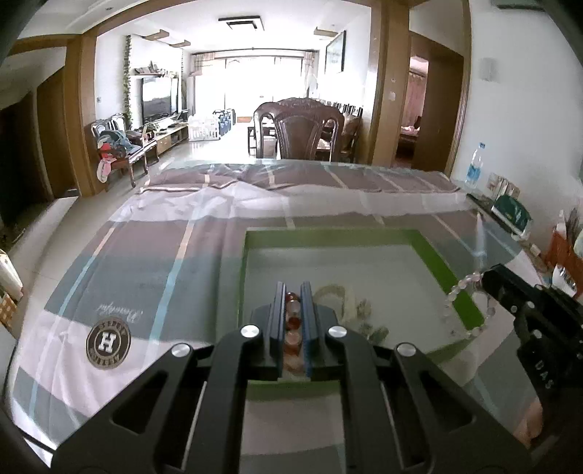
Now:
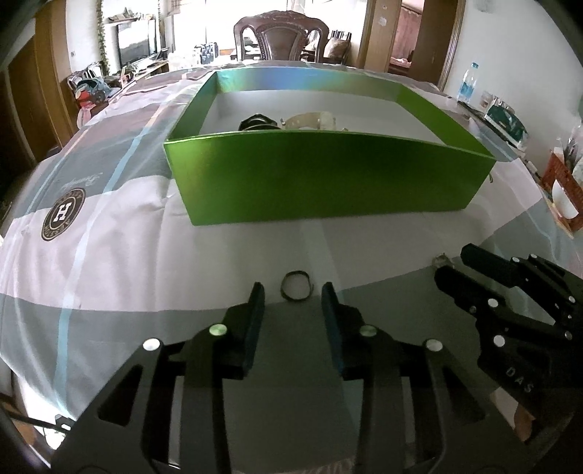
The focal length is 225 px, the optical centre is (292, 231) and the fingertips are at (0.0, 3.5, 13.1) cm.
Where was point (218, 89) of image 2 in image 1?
[249, 245]
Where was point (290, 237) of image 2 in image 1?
[320, 410]
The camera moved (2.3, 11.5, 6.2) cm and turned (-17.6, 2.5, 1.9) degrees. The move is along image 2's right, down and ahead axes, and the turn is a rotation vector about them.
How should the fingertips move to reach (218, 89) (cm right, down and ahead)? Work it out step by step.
Match in image 1: (249, 245)
Lens distortion: too large to triangulate
Estimated depth ~ 24.2 cm
Right of the camera ~ -9.8 cm
Down from the camera ~ -18.8 cm
Offset = (right, down, depth) - fingertips = (-9.8, -18.8, 24.2) - (0.0, 3.5, 13.1) = (-9.8, -22.3, 11.1) cm
Between the fingers? no
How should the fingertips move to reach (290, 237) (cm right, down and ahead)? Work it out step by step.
Match in image 1: (320, 410)
Lens distortion: too large to triangulate
Estimated depth ~ 16.2 cm
Right of the camera = (x - centre x) * depth / focal length = (290 - 292) * 16.2 / 225 = -0.1 cm
Down from the camera = (y - centre y) * depth / focal length = (237 - 231) * 16.2 / 225 = 0.4 cm
Offset = (right, down, depth) - fingertips = (-0.1, 0.4, 16.2) - (0.0, 3.5, 13.1) = (-0.1, -3.1, 3.1) cm
Between the fingers? no
